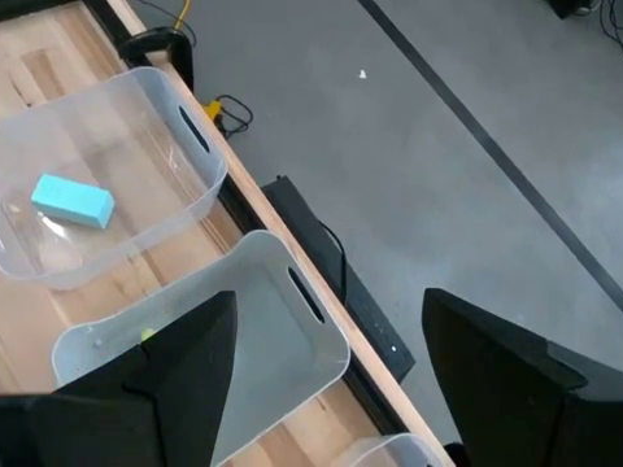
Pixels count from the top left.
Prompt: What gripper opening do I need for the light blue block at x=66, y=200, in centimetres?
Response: 3.5

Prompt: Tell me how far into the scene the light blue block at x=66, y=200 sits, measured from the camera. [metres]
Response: 0.382

